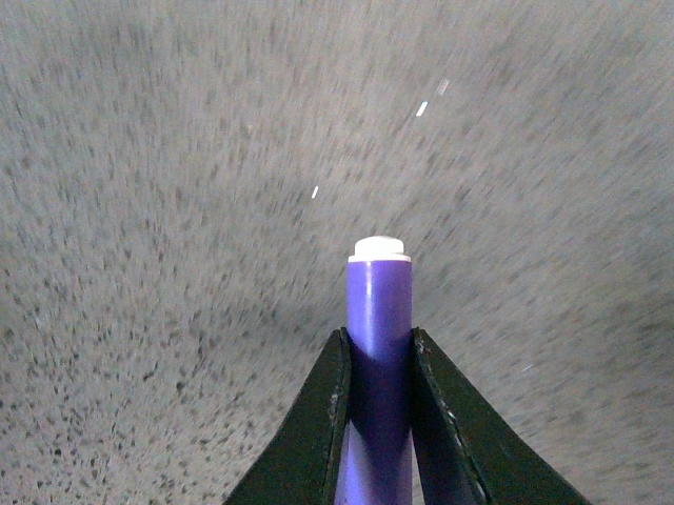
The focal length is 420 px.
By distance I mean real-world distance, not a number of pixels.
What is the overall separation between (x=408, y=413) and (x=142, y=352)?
0.299ft

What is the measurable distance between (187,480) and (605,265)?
162mm

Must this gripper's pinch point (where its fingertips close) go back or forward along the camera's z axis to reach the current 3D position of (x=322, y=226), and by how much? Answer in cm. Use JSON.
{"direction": "forward", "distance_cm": 5.0}

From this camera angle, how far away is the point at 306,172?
15.7 centimetres

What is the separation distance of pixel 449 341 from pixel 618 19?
0.167 meters

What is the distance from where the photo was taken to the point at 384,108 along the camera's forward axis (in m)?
0.166

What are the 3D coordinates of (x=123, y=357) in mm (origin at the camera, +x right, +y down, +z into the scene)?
(-69, 32, 135)

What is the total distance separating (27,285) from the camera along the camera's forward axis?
138 mm

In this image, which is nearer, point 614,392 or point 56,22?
point 614,392

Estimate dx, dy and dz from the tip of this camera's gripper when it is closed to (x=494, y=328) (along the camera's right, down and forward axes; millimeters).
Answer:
(47, 3, 46)

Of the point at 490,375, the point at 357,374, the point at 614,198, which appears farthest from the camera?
the point at 614,198

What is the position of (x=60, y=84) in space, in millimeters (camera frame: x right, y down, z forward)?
(-105, -66, 158)

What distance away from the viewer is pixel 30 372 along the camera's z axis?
13.1 cm

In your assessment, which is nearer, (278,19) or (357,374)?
(357,374)

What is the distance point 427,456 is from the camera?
78 millimetres

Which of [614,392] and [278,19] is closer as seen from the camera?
[614,392]

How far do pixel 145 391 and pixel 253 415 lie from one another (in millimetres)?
35

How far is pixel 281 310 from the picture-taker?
14.2cm

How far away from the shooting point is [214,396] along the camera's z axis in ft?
0.440

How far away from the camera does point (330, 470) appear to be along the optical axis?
0.194 feet

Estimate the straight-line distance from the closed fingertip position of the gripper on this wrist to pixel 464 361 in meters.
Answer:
0.057

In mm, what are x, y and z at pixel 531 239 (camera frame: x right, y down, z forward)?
(73, -7, 157)

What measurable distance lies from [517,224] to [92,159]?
15.9 centimetres

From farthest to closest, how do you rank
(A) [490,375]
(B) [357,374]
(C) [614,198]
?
(C) [614,198] → (A) [490,375] → (B) [357,374]

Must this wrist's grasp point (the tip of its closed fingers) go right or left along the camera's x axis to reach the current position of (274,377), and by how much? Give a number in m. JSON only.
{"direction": "left", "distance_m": 0.029}

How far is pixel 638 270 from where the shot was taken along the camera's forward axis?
156 millimetres

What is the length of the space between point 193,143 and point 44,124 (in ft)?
0.180
